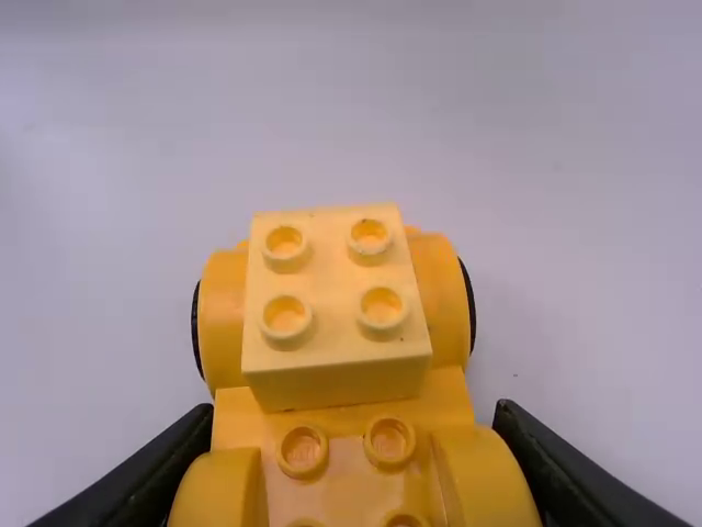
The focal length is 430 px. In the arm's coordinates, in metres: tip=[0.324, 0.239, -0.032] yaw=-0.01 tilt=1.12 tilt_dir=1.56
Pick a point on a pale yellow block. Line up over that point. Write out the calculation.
Pale yellow block: pixel (333, 295)
Spot straight below the gripper: (355, 426)
Offset right in the picture: about -0.004 m
Offset up in the picture: about 0.011 m
Picture right, in the arm's axes = (cos(yaw), sin(yaw)) = (cos(-0.01), sin(-0.01)) = (1.000, -0.010)
Picture up, in the arm's axes = (-sin(yaw), cos(yaw)) = (0.010, 1.000)
Move = offset right * picture right + offset up * picture up = -0.004 * (1.000, -0.010) + 0.011 * (0.010, 1.000) = (-0.004, 0.011) m
Goal = tip + move = (0.324, 0.239) + (-0.004, 0.011) = (0.320, 0.250) m
Distance to move = sqrt((-0.004)^2 + 0.011^2) = 0.012 m
Lined up already (within 0.02 m)? 0.012 < 0.02, so yes
